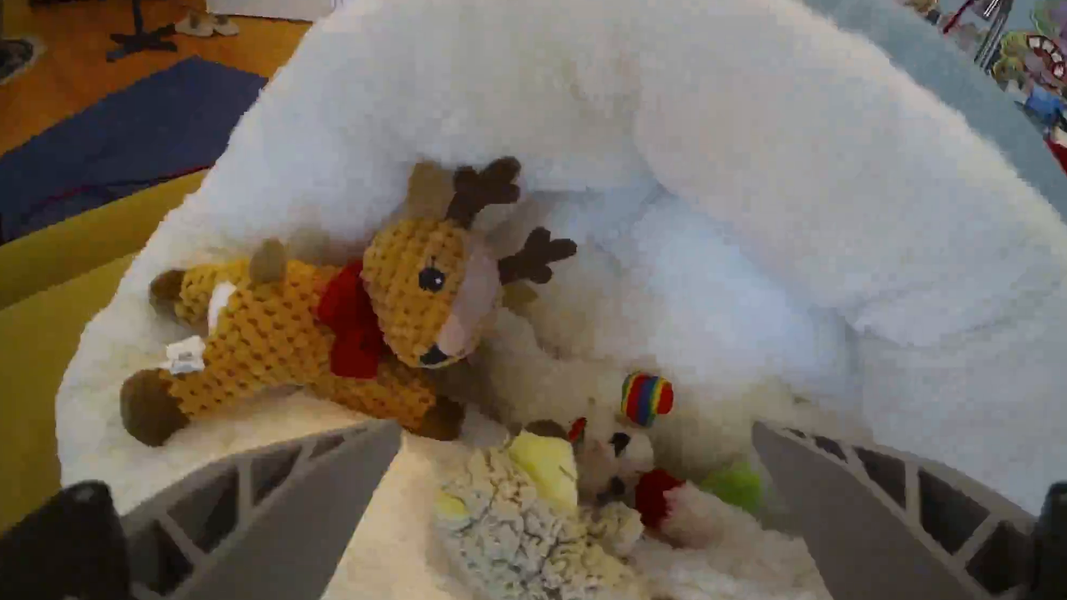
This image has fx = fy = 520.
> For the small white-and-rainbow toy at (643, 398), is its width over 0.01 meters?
Yes.
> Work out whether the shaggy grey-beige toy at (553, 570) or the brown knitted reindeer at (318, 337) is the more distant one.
The brown knitted reindeer.
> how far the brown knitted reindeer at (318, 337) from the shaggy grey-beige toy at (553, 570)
0.138 meters.
